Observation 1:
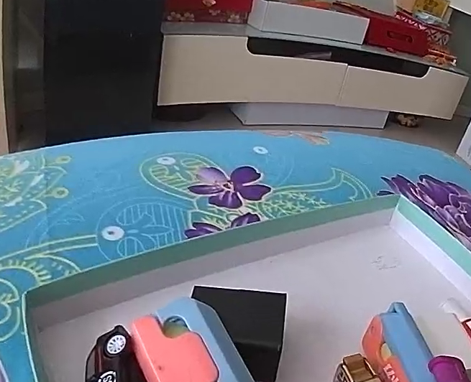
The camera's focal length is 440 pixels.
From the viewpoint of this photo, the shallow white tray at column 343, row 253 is 0.316 m away.
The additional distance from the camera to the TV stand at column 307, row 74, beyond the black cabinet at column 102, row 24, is 0.357 m.
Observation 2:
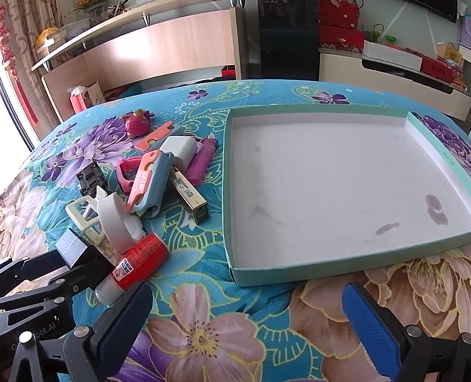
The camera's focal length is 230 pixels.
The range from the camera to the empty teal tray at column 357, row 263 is 0.138 m.
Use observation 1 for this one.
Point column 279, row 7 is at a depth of 1.373 m.
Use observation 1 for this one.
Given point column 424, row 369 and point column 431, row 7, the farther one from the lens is point column 431, row 7.
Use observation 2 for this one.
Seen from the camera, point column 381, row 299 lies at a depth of 0.130 m.
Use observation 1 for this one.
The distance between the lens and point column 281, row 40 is 1.401 m.
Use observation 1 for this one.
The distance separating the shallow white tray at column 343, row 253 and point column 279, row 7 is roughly 1.248 m.
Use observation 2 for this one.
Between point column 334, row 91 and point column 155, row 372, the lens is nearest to point column 155, row 372.
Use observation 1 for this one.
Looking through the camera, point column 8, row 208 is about 0.309 m away.
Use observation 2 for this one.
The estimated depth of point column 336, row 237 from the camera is 0.175 m.
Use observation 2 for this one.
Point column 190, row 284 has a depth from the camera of 0.161 m.
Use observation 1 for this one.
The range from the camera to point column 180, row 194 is 0.348 m.
